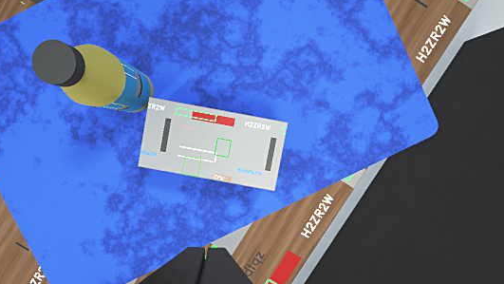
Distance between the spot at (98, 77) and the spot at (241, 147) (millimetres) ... 146
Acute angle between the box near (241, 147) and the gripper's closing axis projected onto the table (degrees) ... 9
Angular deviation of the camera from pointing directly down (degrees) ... 5
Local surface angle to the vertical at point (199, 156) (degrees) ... 90
